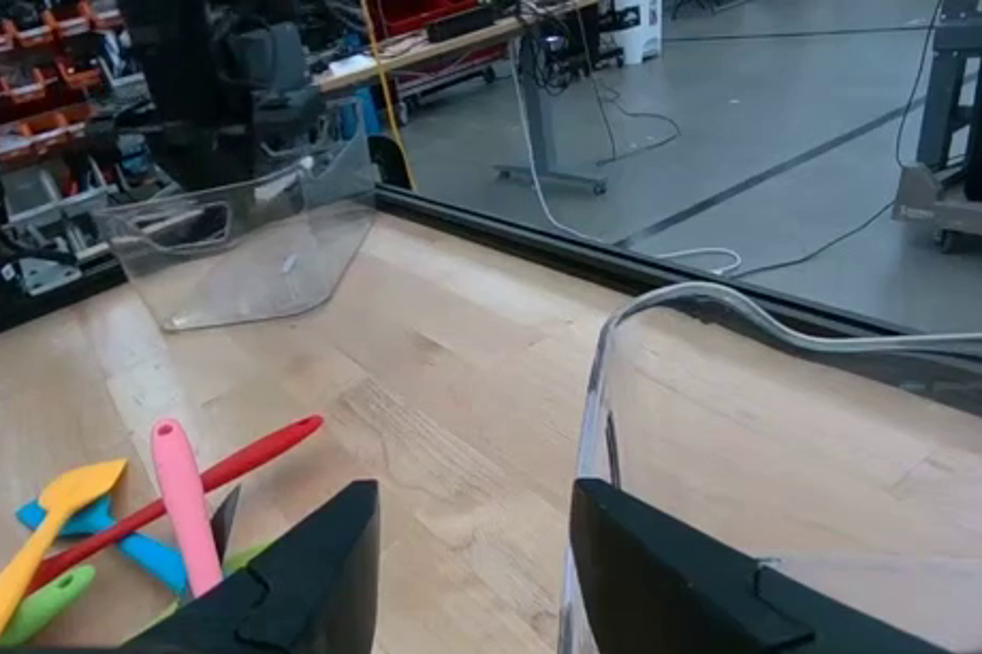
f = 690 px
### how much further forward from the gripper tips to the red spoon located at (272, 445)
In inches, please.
8.5 in along the approach axis.

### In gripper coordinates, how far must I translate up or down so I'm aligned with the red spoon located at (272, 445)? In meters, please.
Go 0.090 m down.

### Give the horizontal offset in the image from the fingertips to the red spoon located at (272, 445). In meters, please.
Roughly 0.078 m left.

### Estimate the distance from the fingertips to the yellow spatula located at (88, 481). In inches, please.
12.6 in, roughly.

